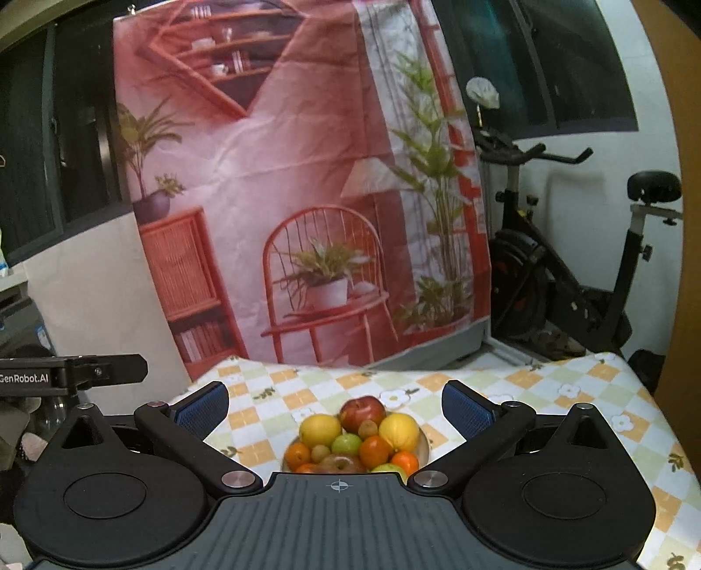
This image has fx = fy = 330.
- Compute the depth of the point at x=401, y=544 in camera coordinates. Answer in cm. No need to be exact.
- 4 centimetres.
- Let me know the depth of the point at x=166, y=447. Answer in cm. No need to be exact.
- 7 centimetres.
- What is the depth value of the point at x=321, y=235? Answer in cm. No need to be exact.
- 102 centimetres.
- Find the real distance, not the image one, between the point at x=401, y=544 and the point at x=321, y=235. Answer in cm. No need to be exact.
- 101 centimetres.
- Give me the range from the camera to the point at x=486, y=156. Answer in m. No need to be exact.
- 1.00 metres.
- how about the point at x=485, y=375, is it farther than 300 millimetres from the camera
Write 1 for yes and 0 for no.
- 1
